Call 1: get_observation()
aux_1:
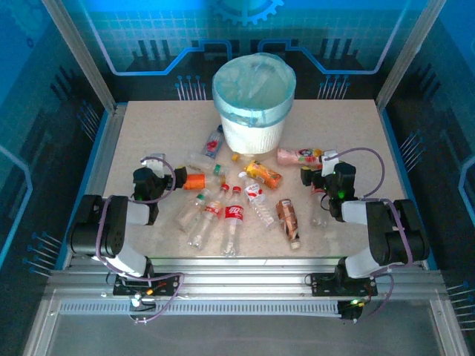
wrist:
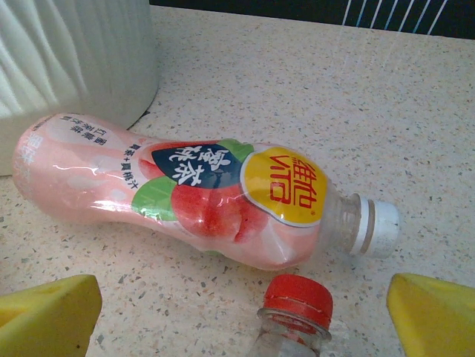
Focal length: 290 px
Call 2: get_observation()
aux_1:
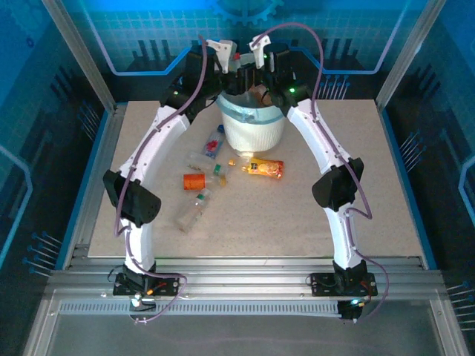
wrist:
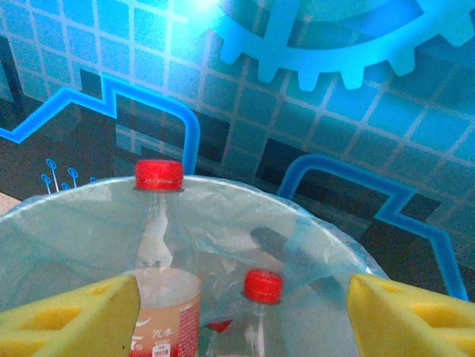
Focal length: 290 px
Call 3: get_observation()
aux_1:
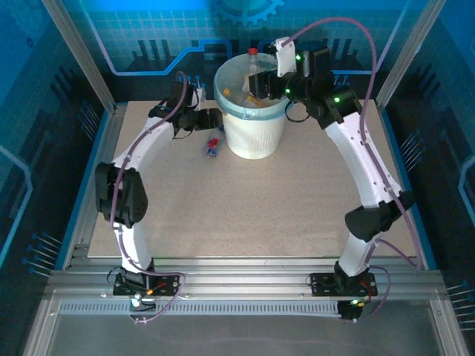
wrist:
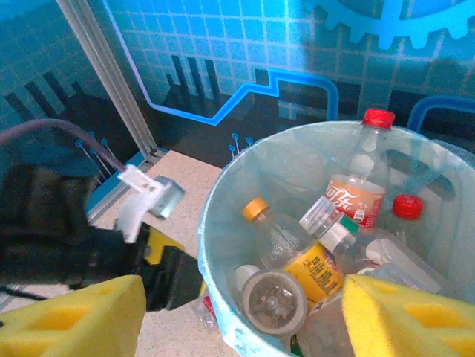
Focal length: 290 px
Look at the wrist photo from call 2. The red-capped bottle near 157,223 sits 11.4 cm from the gripper's fingertips.
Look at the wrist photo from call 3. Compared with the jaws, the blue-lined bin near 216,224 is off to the left.
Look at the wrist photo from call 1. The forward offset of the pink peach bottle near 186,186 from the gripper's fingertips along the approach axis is 5.2 cm.
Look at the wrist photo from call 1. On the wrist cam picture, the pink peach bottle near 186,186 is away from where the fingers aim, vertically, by 1.0 cm up.
